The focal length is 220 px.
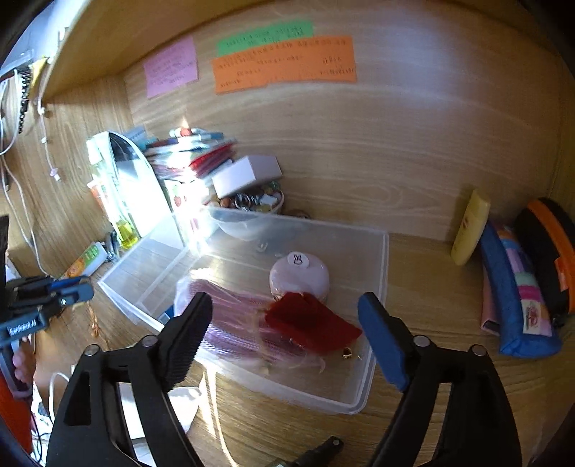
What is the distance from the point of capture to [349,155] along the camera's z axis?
270 millimetres

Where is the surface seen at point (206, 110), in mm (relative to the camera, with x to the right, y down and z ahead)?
(-127, -212, 304)

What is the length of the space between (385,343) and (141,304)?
265mm

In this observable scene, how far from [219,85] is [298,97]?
0.129 metres

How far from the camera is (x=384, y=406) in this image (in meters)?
0.132

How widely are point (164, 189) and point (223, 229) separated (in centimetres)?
10.6

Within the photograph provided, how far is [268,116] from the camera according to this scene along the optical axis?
0.915ft

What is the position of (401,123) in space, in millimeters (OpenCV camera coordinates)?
(143, -140, 215)

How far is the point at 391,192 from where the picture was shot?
10.80 inches

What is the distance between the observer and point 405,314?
0.201 m

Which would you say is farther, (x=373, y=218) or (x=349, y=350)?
(x=373, y=218)

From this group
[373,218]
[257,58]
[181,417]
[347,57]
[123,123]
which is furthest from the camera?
[123,123]

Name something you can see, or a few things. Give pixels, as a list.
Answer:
- clear box [341,383]

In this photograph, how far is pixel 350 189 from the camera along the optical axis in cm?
29.8

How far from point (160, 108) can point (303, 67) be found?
0.290m

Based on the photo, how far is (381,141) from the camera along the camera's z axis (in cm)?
24.1

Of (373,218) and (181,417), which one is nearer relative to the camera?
(181,417)

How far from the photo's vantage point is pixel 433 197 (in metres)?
0.249
